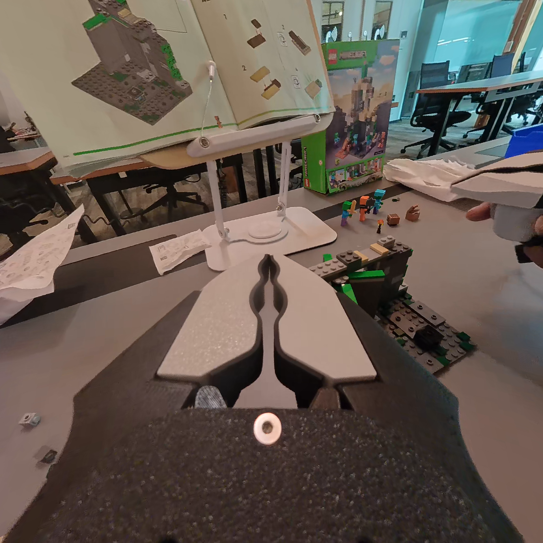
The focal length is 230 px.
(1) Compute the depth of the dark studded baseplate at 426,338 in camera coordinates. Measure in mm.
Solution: I'd estimate 211 millimetres.
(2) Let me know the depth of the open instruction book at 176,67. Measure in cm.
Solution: That's 24.5 centimetres.
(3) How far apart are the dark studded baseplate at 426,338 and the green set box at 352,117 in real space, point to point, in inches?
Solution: That's roughly 18.8 inches.
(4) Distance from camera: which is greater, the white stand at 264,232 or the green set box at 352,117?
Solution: The green set box is more distant.
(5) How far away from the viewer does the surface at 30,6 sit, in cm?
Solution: It's about 19.1 centimetres away.
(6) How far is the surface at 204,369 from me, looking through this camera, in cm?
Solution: Around 6.5 centimetres.
